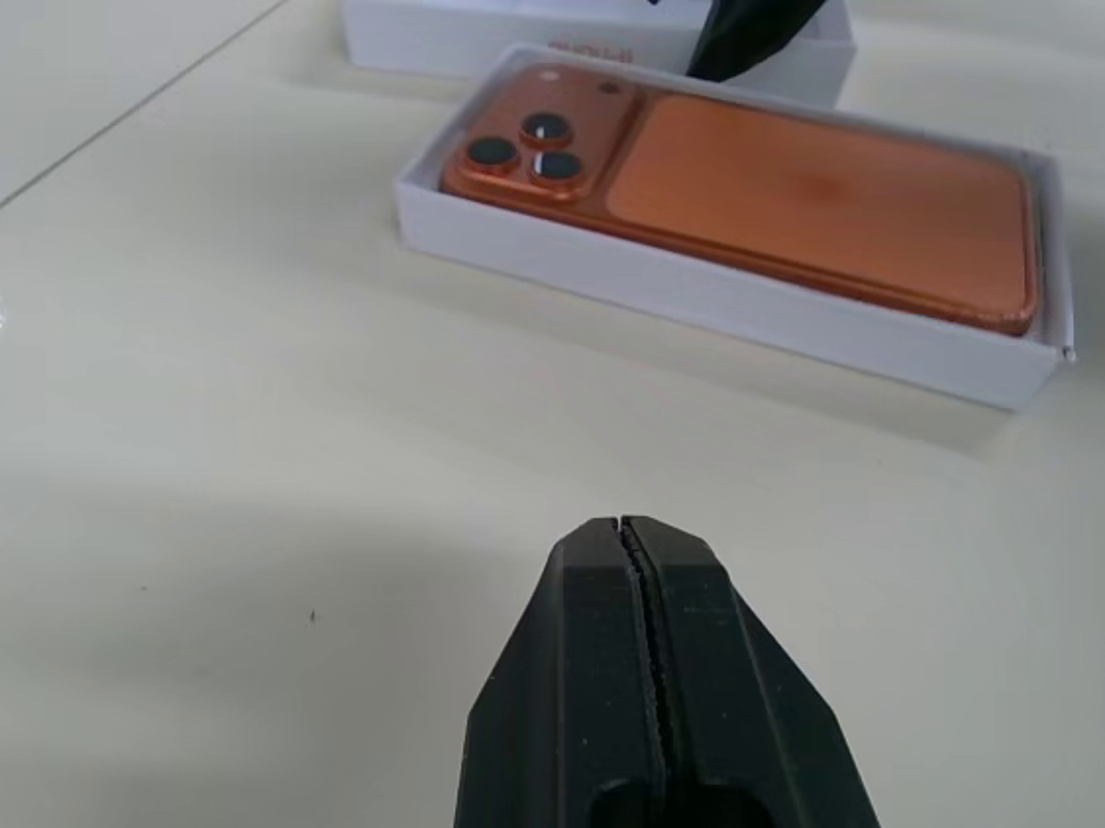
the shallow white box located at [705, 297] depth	20.5 cm
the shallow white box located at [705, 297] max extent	18.3 cm
